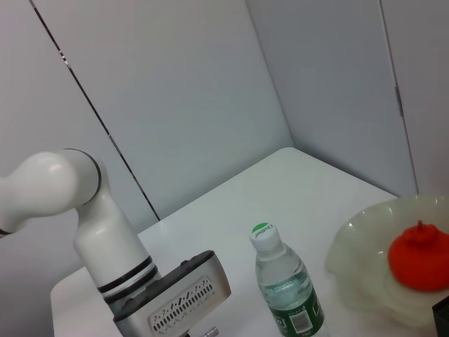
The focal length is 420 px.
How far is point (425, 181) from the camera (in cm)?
61.8
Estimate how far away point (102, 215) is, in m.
0.430
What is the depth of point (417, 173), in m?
0.626
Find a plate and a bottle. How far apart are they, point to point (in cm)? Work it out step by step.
Plate: pixel (358, 263), depth ≈ 58.8 cm
Bottle: pixel (282, 284), depth ≈ 47.8 cm
Offset in the image plane ≈ 11.7 cm
Depth offset = 58.8 − 47.8 = 11.0 cm
Distance = √(offset in the image plane² + depth offset²) = √(11.7² + 11.0²) = 16.1 cm
